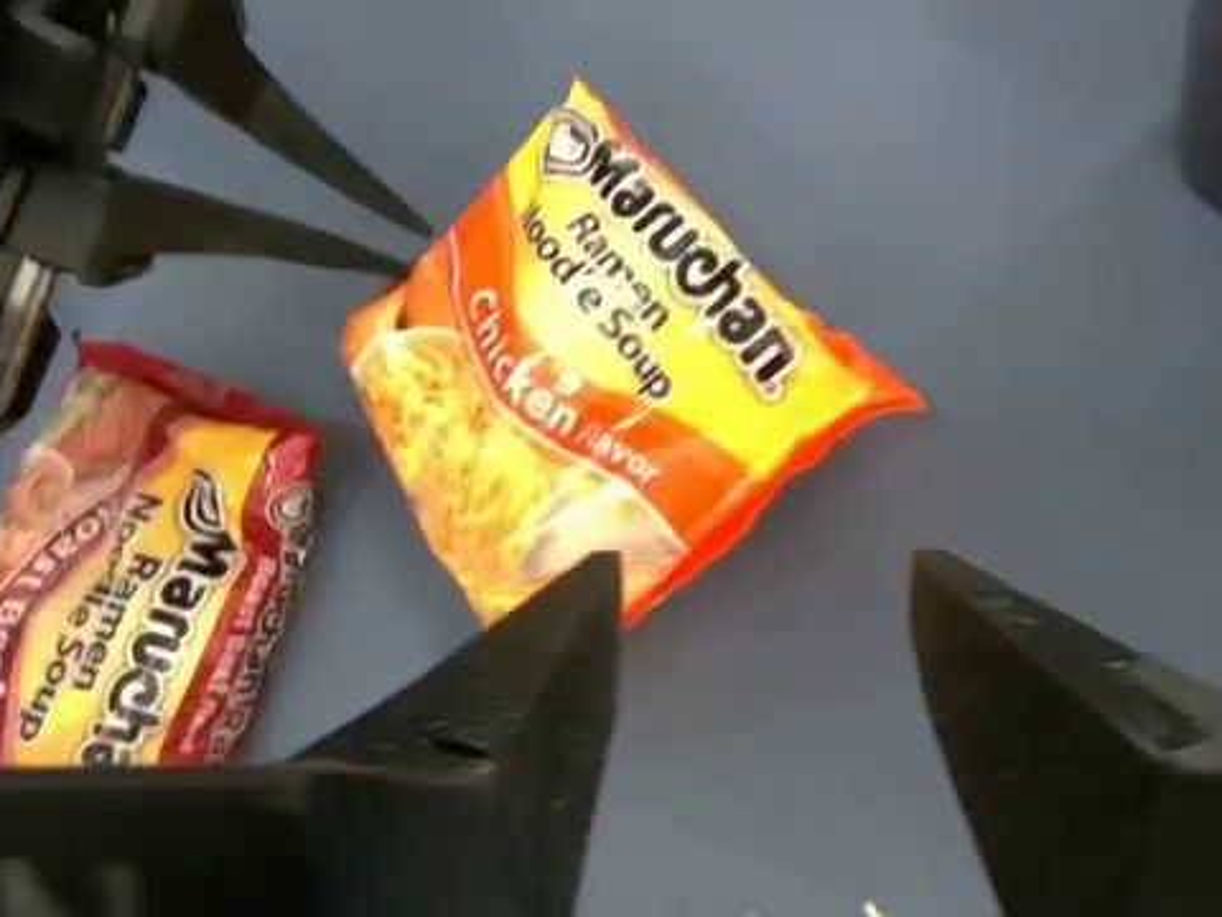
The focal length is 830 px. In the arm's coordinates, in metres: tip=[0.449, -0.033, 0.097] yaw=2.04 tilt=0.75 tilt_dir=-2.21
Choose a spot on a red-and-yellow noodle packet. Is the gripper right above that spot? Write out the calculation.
Red-and-yellow noodle packet: pixel (607, 385)
Going straight down, the gripper lands at: (911, 646)
Offset right in the picture ≈ -0.062 m
Offset up in the picture ≈ 0.059 m
Picture right, in the arm's axes = (cos(yaw), sin(yaw)) = (cos(2.04), sin(2.04)) = (-0.452, 0.892)
Picture up, in the arm's axes = (-sin(yaw), cos(yaw)) = (-0.892, -0.452)
Move = offset right * picture right + offset up * picture up = -0.062 * (-0.452, 0.892) + 0.059 * (-0.892, -0.452) = (-0.025, -0.082) m
Goal = tip + move = (0.449, -0.033) + (-0.025, -0.082) = (0.424, -0.115) m
Distance to move = sqrt((-0.025)^2 + (-0.082)^2) = 0.086 m
Lined up (within 0.02 m)? 0.086 >= 0.02, so no
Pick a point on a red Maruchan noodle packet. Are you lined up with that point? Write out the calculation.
Red Maruchan noodle packet: pixel (92, 663)
Going straight down, the gripper lands at: (911, 646)
Offset right in the picture ≈ -0.206 m
Offset up in the picture ≈ -0.004 m
Picture right, in the arm's axes = (cos(yaw), sin(yaw)) = (cos(2.04), sin(2.04)) = (-0.452, 0.892)
Picture up, in the arm's axes = (-sin(yaw), cos(yaw)) = (-0.892, -0.452)
Move = offset right * picture right + offset up * picture up = -0.206 * (-0.452, 0.892) + (-0.004) * (-0.892, -0.452) = (0.097, -0.182) m
Goal = tip + move = (0.449, -0.033) + (0.097, -0.182) = (0.546, -0.215) m
Distance to move = sqrt(0.097^2 + (-0.182)^2) = 0.206 m
Lined up (within 0.02 m)? 0.206 >= 0.02, so no
